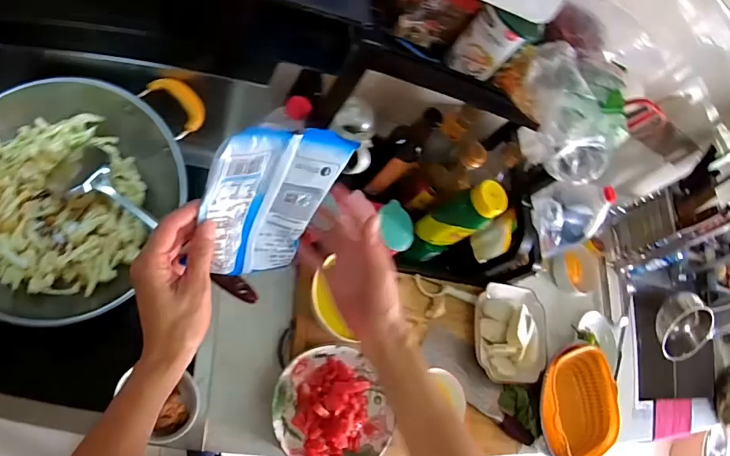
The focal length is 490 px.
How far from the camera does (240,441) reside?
0.659 metres

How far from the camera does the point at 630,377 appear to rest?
113.2 centimetres

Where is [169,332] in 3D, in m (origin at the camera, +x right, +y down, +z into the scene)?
(-0.147, 0.080, 0.341)

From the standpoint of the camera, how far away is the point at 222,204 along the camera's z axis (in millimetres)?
381

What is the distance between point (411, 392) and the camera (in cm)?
45.6

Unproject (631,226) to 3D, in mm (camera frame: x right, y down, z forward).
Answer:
(694, -20, 1110)

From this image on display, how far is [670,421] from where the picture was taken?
1.191 metres

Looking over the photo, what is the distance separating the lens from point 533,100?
58.2cm

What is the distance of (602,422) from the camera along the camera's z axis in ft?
3.142

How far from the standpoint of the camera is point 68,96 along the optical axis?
618 millimetres

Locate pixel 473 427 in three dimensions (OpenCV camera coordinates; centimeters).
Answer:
(21.7, 35.9, 83.5)

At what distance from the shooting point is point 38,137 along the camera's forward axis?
56.4 cm

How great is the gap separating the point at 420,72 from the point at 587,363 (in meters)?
0.765
